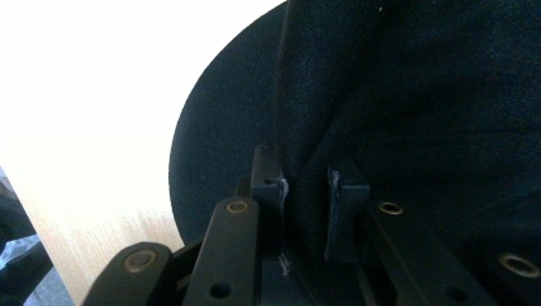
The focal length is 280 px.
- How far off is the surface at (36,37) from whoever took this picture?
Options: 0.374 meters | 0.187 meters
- 0.187 meters
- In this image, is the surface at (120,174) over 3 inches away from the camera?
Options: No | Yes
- Yes
